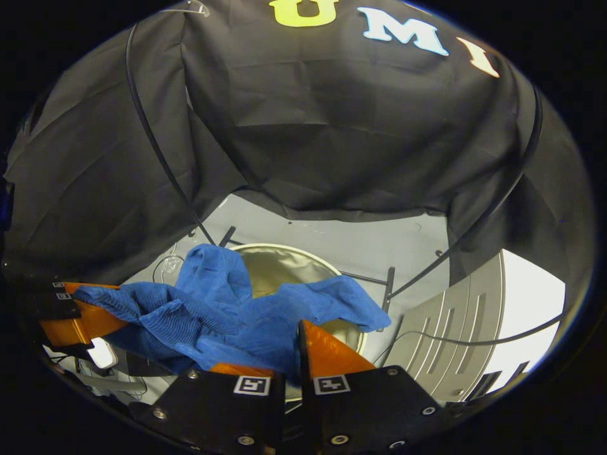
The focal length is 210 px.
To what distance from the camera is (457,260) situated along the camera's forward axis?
82.6 centimetres

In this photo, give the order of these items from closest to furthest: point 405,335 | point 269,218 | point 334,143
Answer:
point 405,335
point 334,143
point 269,218

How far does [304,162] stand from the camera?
0.824 meters

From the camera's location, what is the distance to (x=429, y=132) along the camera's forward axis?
1.996 ft

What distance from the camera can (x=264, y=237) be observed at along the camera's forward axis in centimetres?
96.5

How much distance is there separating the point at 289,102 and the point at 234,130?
0.289m

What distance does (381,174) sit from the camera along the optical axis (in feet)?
2.694

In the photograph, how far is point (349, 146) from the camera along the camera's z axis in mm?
732

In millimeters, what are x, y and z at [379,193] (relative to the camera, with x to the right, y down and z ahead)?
(364, -186, 906)

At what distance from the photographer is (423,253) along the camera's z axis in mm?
900

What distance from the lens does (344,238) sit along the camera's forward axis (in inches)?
37.73

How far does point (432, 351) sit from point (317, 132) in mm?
878

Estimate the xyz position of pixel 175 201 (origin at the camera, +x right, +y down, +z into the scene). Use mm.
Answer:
(-624, -148, 846)

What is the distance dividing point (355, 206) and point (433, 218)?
1.703ft

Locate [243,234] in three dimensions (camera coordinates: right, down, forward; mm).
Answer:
(-296, 40, 976)

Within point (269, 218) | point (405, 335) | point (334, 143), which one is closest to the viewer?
point (405, 335)

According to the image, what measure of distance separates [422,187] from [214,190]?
3.534ft

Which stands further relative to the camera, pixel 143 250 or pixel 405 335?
pixel 143 250

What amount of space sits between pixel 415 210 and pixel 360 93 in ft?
2.441

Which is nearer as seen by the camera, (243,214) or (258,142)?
(258,142)

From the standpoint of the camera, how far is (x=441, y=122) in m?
0.552

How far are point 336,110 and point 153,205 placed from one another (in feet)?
2.955

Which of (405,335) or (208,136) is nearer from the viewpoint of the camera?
(405,335)
